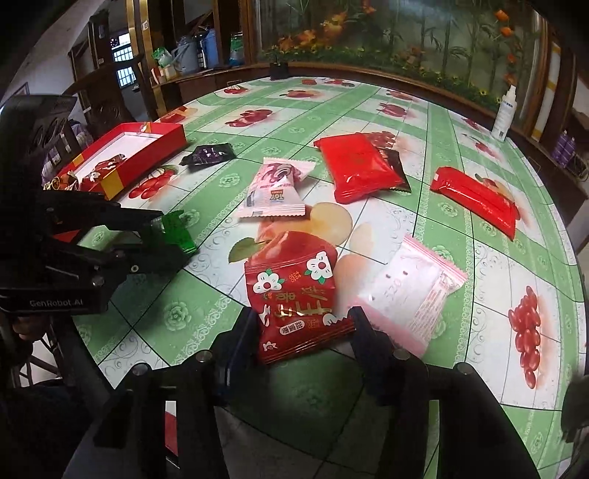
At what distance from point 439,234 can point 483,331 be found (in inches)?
3.46

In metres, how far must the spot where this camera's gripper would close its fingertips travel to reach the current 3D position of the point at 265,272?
0.034

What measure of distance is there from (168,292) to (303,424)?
11.9cm

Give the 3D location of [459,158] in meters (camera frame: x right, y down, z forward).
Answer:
(0.240, -0.144, 0.257)

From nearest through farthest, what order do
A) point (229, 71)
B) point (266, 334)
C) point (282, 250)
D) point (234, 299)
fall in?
1. point (266, 334)
2. point (234, 299)
3. point (282, 250)
4. point (229, 71)

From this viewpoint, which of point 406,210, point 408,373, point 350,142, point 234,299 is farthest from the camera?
point 350,142

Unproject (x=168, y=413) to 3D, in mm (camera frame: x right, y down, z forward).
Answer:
(-73, 88, 86)

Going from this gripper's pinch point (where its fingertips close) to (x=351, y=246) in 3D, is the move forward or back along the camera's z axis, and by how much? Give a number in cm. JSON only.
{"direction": "forward", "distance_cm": 2.9}

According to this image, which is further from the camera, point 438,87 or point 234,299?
point 438,87

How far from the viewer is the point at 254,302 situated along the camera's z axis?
0.121 m

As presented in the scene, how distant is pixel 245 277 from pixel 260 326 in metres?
0.043

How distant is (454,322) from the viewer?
0.120 meters

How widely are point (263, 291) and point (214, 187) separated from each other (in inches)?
5.18

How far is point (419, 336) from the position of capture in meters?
0.109

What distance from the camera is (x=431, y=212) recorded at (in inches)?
7.16

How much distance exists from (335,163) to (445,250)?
121 millimetres

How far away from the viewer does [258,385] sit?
0.339 ft

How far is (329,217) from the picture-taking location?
0.175 meters

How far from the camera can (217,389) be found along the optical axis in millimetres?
63

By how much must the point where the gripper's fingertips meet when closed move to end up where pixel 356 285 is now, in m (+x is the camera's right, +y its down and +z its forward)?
(0.034, -0.016, 0.010)

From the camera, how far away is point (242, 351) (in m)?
0.085

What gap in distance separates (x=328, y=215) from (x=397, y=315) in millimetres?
93

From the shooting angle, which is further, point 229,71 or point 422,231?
point 229,71

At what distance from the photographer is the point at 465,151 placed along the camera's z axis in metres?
0.274

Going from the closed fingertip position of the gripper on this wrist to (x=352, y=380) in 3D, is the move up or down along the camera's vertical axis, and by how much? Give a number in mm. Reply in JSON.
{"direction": "down", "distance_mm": 31}

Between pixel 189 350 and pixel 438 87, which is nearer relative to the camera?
pixel 189 350

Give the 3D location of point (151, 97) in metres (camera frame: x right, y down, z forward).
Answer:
(-0.588, -0.616, 0.589)
